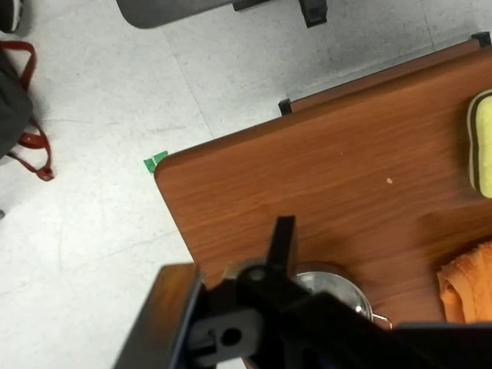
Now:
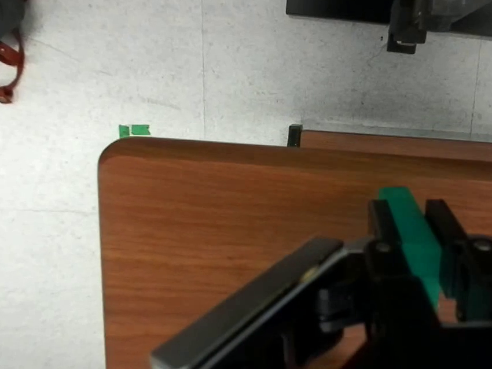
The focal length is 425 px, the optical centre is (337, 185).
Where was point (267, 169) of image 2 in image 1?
[253, 141]
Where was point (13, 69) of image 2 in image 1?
[43, 150]
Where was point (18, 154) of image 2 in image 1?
[78, 216]
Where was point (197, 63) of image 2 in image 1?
[182, 84]
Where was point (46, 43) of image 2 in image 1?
[58, 119]
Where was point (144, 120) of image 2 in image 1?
[161, 148]
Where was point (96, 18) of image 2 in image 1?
[87, 81]
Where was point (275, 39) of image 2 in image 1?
[236, 35]
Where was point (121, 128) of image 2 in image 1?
[146, 162]
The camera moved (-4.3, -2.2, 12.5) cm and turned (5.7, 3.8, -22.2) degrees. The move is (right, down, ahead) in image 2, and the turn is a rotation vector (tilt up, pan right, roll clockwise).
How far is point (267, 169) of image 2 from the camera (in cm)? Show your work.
In image 1: (253, 141)
Lens distortion: small
With the camera's turn undone = (253, 141) rotated by (-5.7, -3.8, 22.2) degrees = (240, 148)
Disparity in x = 240 - 267 = -27 px
Pixels from centre = 240 - 337 = -97 px
Depth = (focal length · move right - pixels from centre · move ahead) / disparity = (425 · (-4.3) - (-97) · 12.5) / (-27) = (-1827.5 - (-1212.5)) / (-27) = -615 / (-27) = 22.8 cm
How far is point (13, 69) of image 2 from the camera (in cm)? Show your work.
In image 1: (43, 150)
Lens distortion: small
With the camera's turn undone = (43, 150) rotated by (-5.7, -3.8, 22.2) degrees = (34, 73)
Disparity in x = 34 - 13 = 21 px
Pixels from centre = 34 - 337 = -303 px
Depth = (focal length · move right - pixels from centre · move ahead) / disparity = (425 · (-4.3) - (-303) · 12.5) / 21 = (-1827.5 - (-3787.5)) / 21 = 1960 / 21 = 93.3 cm
